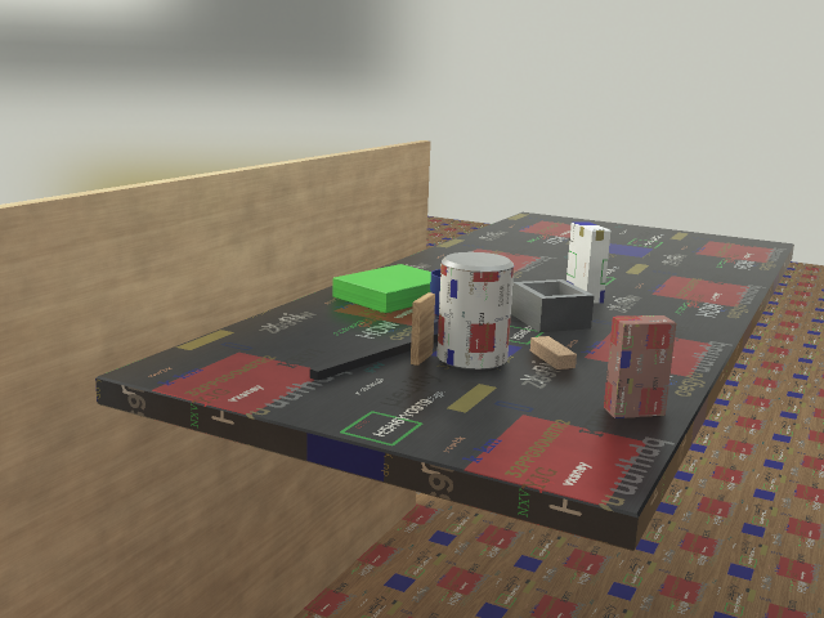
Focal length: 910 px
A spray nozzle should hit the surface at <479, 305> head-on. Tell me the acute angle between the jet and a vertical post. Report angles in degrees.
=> Roughly 90 degrees
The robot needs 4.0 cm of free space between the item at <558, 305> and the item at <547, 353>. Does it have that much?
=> Yes
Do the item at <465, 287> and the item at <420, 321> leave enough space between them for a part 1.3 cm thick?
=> No
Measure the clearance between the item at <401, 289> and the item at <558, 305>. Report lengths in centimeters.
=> Roughly 10.1 cm
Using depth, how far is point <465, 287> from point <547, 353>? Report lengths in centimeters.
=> Roughly 12.6 cm
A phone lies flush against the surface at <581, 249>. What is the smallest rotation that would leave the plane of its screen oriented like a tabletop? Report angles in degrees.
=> Roughly 90 degrees
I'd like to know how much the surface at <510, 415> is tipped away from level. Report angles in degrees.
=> Roughly 0 degrees
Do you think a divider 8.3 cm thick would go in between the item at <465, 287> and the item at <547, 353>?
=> No
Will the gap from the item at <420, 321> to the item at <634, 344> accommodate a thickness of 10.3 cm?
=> Yes
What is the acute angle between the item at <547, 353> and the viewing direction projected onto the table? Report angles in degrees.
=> Roughly 20 degrees
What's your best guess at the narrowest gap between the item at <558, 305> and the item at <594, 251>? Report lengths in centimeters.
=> Roughly 5.3 cm
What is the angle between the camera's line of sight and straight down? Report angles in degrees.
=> Roughly 74 degrees
